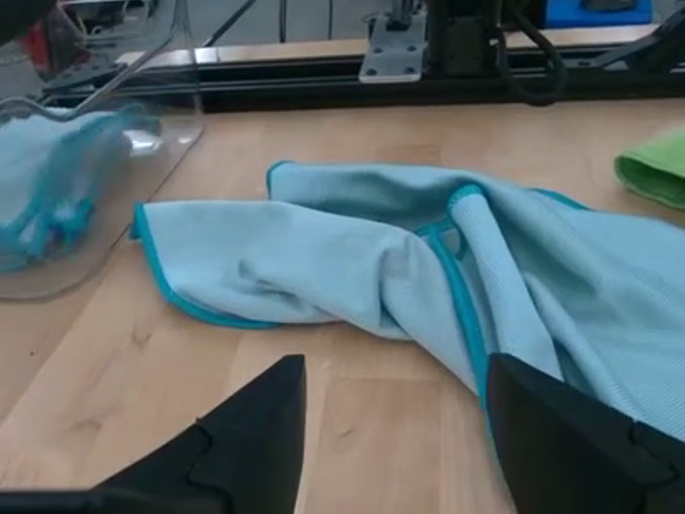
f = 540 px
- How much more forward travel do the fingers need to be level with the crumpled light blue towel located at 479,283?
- That'd be 118 millimeters.
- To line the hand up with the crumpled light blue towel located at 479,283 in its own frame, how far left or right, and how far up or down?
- It's 44 millimeters right and 21 millimeters down in the gripper's frame.
